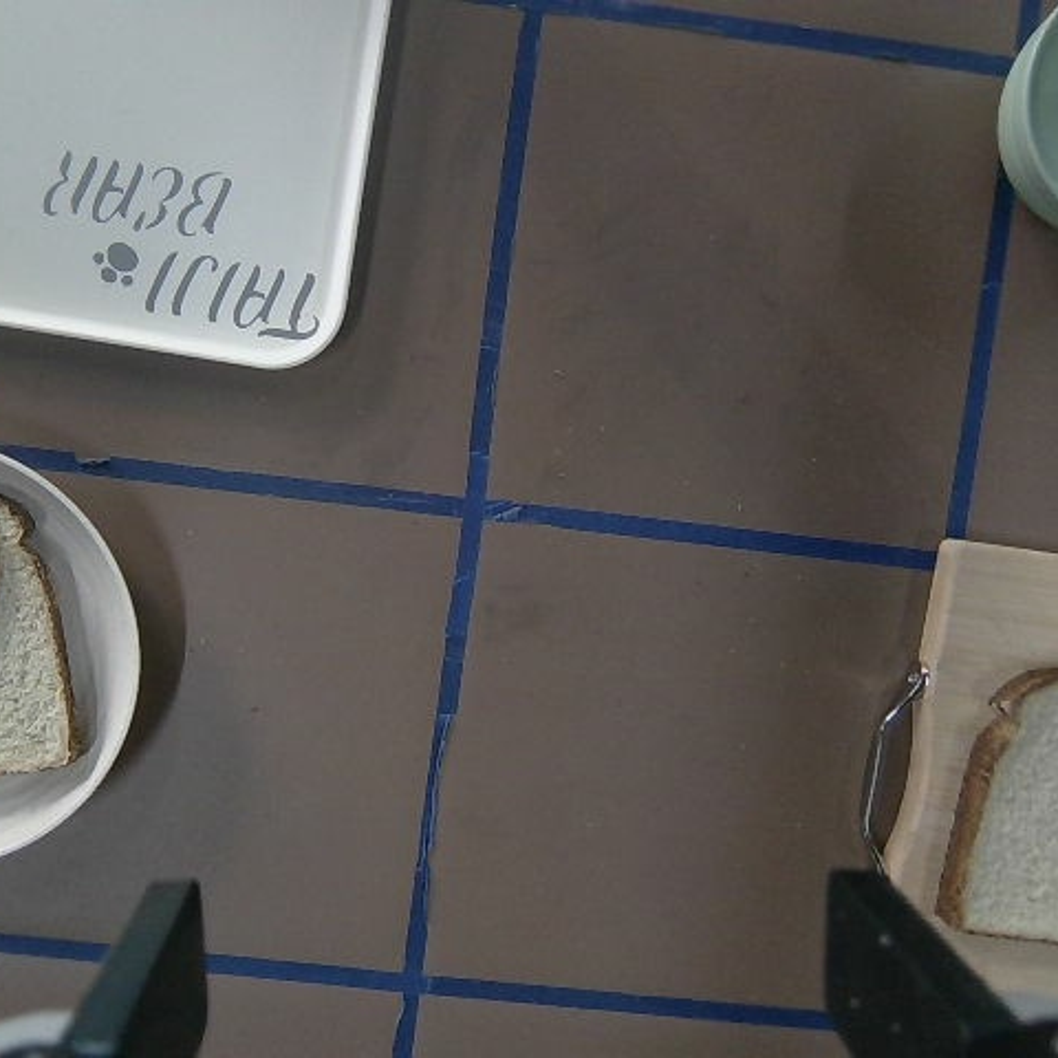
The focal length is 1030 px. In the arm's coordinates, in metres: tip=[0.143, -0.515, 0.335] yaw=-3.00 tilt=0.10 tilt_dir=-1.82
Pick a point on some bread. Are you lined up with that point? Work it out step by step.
Bread: pixel (1037, 869)
Going straight down, the gripper lands at: (432, 640)
Error right in the picture ≈ 0.286 m
Error up in the picture ≈ -0.117 m
Picture right, in the arm's axes = (cos(yaw), sin(yaw)) = (cos(-3.00), sin(-3.00)) = (-0.990, -0.141)
Picture up, in the arm's axes = (-sin(yaw), cos(yaw)) = (0.141, -0.990)
Move = error right × picture right + error up × picture up = 0.286 × (-0.990, -0.141) + (-0.117) × (0.141, -0.990) = (-0.300, 0.076) m
New position = tip + move = (0.143, -0.515) + (-0.300, 0.076) = (-0.157, -0.439) m
Distance to move = √((-0.300)² + 0.076²) = 0.309 m
Lined up (within 0.02 m)? 0.309 ≥ 0.02, so no
